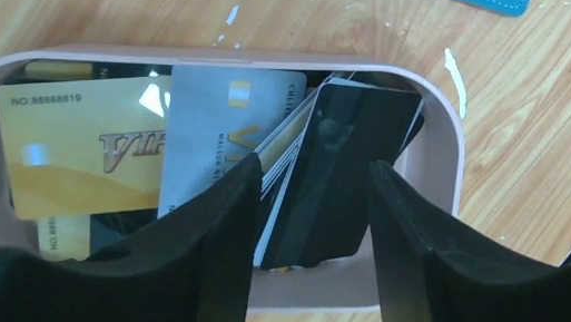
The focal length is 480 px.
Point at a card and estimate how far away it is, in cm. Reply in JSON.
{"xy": [80, 126], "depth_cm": 18.4}
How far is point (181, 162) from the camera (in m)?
0.188
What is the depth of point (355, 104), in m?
0.185
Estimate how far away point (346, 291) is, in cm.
20.2
